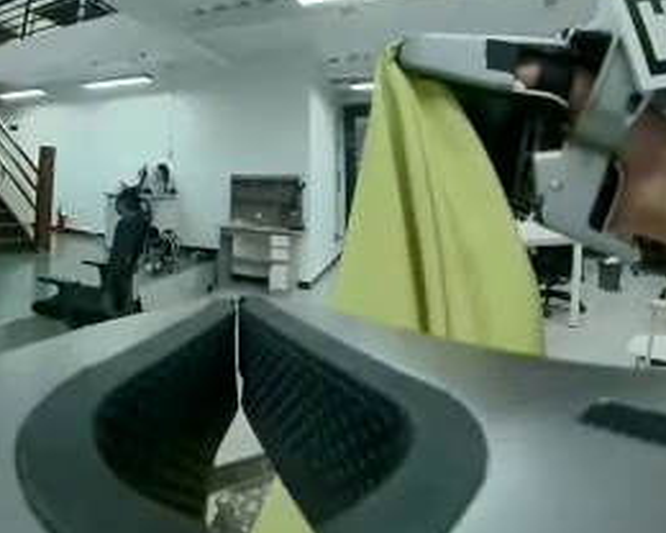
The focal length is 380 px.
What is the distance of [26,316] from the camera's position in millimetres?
2026

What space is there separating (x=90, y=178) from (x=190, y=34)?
2.91 metres

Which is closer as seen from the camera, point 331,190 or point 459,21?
point 459,21

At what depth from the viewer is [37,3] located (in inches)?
131.76

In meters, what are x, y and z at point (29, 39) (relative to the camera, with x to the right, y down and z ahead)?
(-3.831, -2.635, 3.269)

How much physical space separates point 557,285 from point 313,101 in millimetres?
3202

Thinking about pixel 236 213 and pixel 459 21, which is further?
pixel 236 213

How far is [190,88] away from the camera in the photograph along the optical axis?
4.20 m

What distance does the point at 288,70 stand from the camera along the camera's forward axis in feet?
13.23

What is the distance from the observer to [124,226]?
1845 millimetres

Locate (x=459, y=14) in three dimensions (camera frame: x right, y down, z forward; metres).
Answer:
(1.401, -2.348, 3.285)

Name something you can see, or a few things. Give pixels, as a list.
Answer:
- hanging tablecloth [436,219]

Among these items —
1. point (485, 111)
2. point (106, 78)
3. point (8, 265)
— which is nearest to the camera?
point (485, 111)

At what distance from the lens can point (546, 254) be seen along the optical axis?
12.214 feet

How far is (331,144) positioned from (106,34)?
10.843 ft

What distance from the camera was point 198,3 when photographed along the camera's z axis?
8.787ft

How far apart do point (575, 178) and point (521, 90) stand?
0.06 metres

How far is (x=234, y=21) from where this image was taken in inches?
110.72
